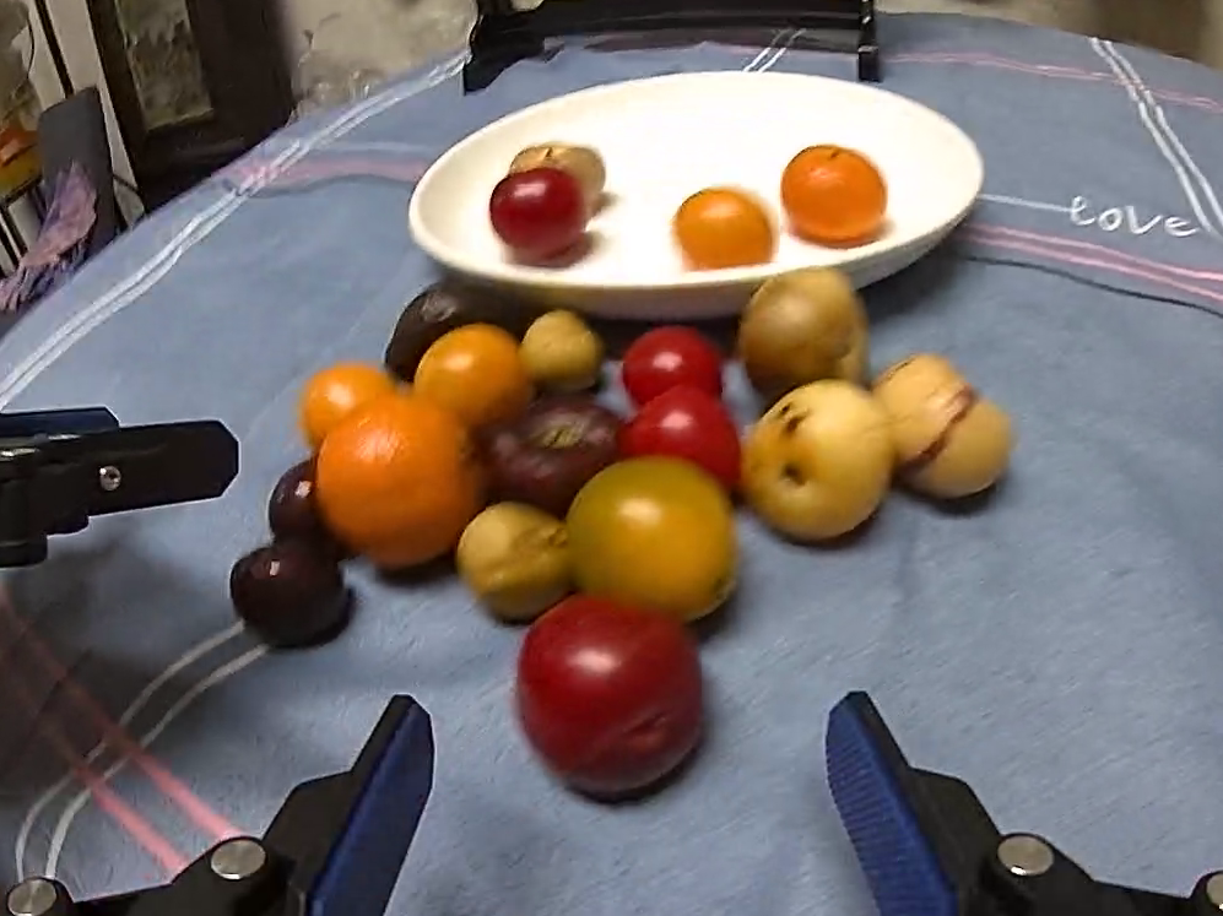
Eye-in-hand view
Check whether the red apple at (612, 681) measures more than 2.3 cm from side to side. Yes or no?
Yes.
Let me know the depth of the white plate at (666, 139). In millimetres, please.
It's roughly 382 mm from the lens.
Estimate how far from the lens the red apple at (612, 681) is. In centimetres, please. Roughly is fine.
Estimated at 13 cm.
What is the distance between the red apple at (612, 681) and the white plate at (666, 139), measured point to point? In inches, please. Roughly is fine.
roughly 14 in
